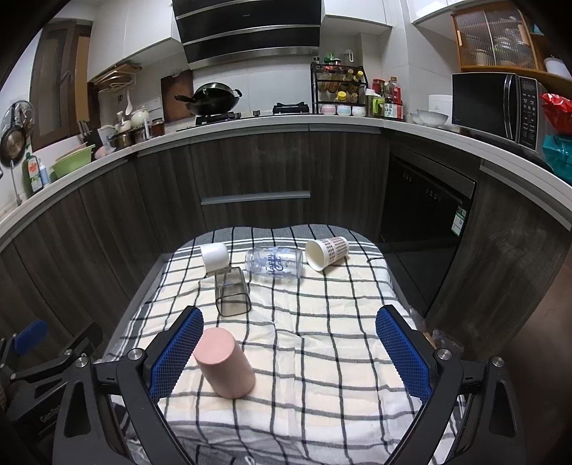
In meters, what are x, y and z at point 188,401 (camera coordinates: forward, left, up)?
(0.259, 0.159, -0.246)

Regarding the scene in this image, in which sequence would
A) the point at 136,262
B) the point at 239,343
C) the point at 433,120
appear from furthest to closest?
the point at 136,262, the point at 433,120, the point at 239,343

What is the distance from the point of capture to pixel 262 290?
1.568 ft

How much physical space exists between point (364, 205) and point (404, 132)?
1.625 feet

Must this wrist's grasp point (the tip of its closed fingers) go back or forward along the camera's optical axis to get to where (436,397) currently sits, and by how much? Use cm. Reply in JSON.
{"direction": "back", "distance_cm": 8.3}

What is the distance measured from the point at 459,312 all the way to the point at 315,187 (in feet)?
2.86

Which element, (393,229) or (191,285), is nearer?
(191,285)

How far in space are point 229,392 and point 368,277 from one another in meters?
0.38

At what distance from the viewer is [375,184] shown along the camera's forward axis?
3.534ft

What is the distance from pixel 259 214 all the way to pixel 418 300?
35.43 inches

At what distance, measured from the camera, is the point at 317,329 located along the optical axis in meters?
0.39

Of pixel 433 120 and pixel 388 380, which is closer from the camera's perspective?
pixel 388 380

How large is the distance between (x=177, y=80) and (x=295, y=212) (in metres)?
1.36

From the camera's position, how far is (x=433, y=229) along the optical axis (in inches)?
26.33

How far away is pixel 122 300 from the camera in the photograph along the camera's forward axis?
0.88 meters

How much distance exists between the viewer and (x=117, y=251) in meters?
0.87

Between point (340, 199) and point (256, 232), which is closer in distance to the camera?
point (256, 232)

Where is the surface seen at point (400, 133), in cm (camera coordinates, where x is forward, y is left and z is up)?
(79.9, -49.7, 50.2)

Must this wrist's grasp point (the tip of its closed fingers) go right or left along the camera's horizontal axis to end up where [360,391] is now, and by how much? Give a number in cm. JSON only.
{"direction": "right", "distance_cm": 10.8}

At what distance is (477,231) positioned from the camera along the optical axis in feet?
1.44

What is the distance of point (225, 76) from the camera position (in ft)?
3.87

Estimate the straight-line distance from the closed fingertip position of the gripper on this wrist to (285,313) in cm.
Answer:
30.8

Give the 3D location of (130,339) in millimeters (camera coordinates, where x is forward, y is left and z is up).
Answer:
(348, 339, -199)

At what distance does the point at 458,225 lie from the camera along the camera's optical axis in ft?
1.72

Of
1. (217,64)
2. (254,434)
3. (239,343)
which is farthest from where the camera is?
(217,64)

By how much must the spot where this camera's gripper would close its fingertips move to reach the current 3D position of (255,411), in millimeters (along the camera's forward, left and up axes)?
(126, 51, -206)

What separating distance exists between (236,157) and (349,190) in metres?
0.60
